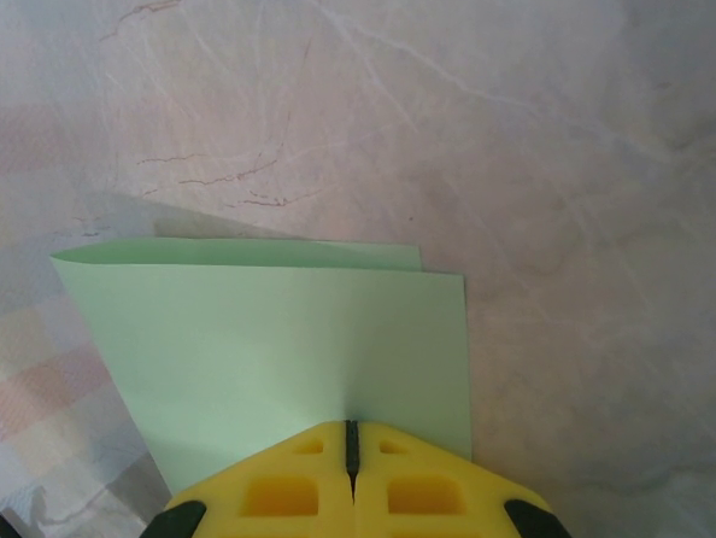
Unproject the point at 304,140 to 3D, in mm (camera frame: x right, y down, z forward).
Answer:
(-9, -20, 75)

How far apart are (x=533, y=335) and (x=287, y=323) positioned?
44 mm

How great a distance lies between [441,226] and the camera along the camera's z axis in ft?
0.220

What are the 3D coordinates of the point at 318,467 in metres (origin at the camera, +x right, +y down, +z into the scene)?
(-0.006, 0.030, 0.072)

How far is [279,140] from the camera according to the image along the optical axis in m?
0.078

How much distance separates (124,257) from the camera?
109mm

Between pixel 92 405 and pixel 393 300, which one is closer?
pixel 393 300

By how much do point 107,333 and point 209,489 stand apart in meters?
0.075

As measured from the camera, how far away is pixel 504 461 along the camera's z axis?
0.076 metres

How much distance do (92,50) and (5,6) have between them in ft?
0.119

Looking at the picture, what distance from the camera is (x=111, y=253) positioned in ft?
0.368

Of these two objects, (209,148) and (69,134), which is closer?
(209,148)

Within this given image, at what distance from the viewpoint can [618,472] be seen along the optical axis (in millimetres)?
65

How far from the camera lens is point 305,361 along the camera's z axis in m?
0.091

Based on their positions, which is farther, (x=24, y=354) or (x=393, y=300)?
(x=24, y=354)

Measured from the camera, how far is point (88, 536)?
0.866 feet

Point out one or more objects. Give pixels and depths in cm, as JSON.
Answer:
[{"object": "paper", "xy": [281, 343], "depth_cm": 9.2}]
